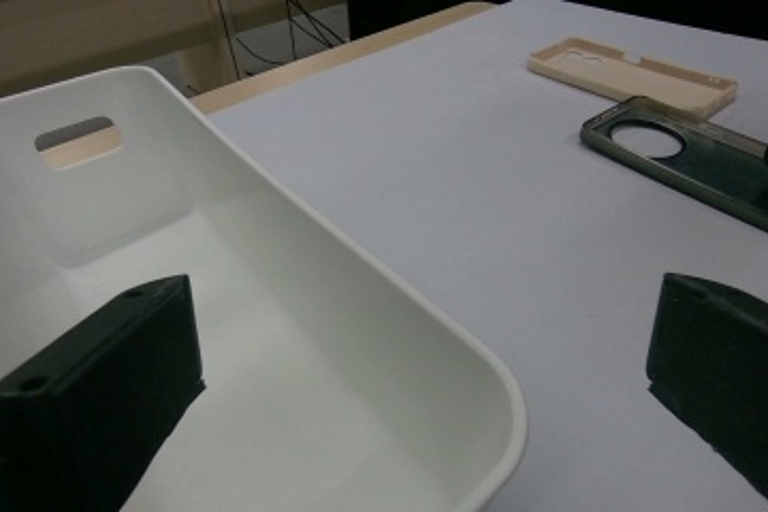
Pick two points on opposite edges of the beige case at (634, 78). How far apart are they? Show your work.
Actual span ≈ 17.1 cm
Edge pixels: (536, 51), (725, 104)
Apparent span = sqrt((725 - 536)^2 + (104 - 51)^2) = 196 px
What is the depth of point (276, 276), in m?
0.226
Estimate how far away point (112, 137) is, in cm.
44.2
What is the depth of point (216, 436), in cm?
19.8
